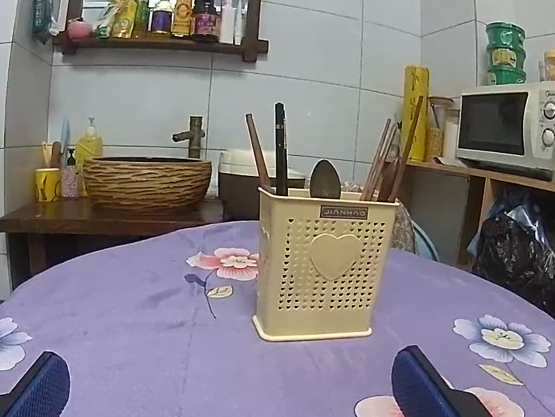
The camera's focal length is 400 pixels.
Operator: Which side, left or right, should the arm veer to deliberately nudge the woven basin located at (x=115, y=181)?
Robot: left
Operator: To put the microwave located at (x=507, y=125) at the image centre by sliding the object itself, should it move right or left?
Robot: left
